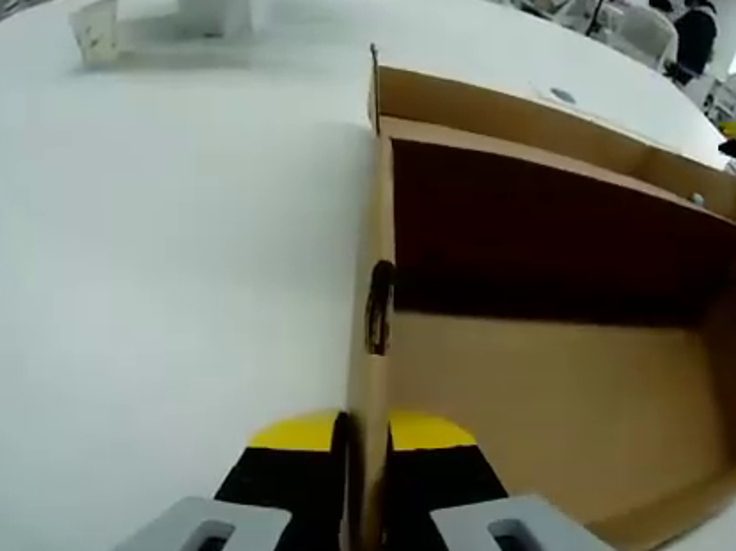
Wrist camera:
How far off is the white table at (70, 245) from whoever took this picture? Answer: Somewhere near 0.192 m.
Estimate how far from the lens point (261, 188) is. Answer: About 0.241 m.
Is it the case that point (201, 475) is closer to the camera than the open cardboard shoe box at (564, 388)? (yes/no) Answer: yes
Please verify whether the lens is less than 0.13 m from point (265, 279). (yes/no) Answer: no
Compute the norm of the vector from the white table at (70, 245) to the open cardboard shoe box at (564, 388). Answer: About 0.313 m.
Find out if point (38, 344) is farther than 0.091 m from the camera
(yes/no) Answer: yes
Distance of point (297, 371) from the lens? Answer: I'd estimate 0.175 m.
